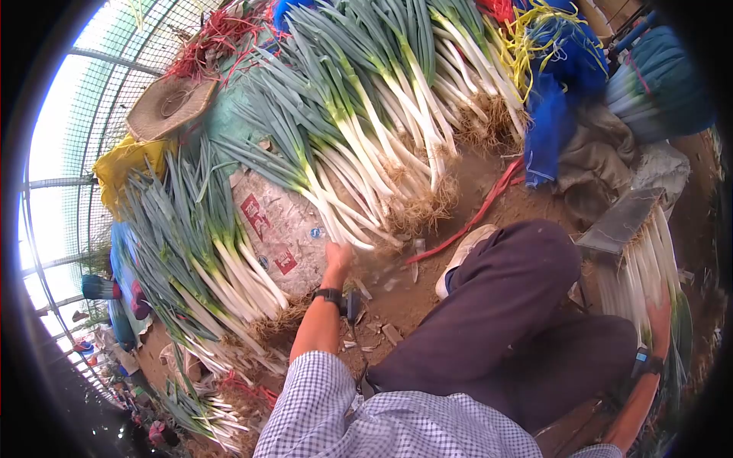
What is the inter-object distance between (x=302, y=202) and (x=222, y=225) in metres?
0.322

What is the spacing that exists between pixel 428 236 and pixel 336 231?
0.878 ft

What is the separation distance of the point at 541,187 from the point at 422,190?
0.410 metres

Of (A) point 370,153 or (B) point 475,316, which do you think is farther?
(A) point 370,153

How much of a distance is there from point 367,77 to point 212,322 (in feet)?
3.344

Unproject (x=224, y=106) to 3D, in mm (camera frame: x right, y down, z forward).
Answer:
(-692, -587, 775)

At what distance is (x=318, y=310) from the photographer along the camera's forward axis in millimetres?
420

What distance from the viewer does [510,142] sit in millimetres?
602

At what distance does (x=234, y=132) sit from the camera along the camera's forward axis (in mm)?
767

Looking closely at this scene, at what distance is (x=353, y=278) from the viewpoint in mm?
738

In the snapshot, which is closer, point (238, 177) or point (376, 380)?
point (376, 380)

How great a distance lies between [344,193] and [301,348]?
478 mm

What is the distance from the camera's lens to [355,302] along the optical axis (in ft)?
2.467

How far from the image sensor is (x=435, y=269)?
0.696 metres

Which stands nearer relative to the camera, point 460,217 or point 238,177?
point 460,217

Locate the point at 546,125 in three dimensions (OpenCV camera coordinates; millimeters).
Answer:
(483, -317, 489)

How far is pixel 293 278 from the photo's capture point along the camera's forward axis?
789 millimetres

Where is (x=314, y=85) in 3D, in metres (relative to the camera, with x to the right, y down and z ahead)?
(-0.186, -0.447, 0.575)

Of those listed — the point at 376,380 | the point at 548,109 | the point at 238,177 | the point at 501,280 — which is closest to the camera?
the point at 501,280

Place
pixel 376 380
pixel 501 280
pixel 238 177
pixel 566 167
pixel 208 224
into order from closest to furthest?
1. pixel 501 280
2. pixel 376 380
3. pixel 566 167
4. pixel 208 224
5. pixel 238 177

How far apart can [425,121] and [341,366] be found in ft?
1.929

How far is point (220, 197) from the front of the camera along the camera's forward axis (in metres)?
0.755

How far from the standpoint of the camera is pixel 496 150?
0.605 meters
